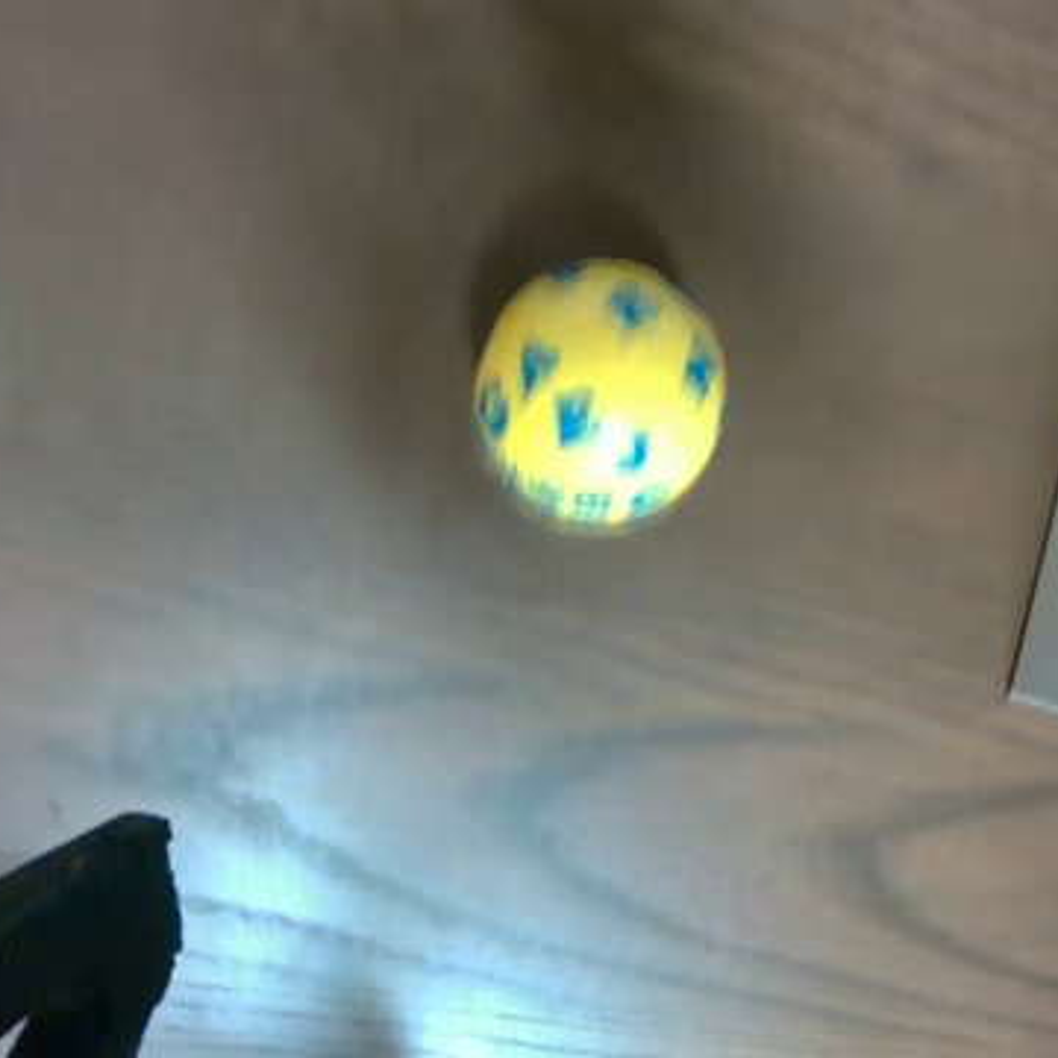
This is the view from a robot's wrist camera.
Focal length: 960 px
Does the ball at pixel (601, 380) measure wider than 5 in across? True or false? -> False
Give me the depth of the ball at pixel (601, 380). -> 8.7 in
